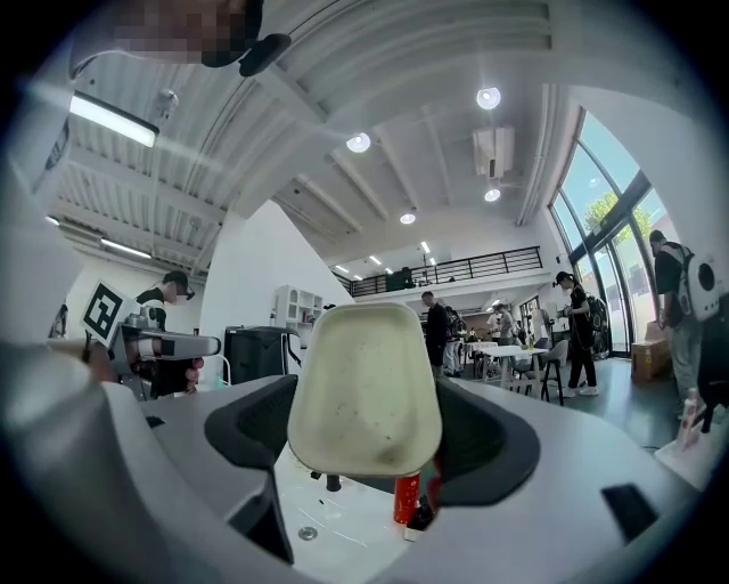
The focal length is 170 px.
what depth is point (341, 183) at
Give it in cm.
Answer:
521.3 cm
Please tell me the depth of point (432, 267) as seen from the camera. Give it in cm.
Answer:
624.7 cm
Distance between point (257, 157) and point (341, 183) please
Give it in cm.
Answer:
469.9 cm
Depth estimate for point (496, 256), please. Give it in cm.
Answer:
499.7 cm
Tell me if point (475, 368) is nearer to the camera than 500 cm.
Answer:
Yes
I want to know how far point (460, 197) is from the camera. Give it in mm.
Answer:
5323 mm
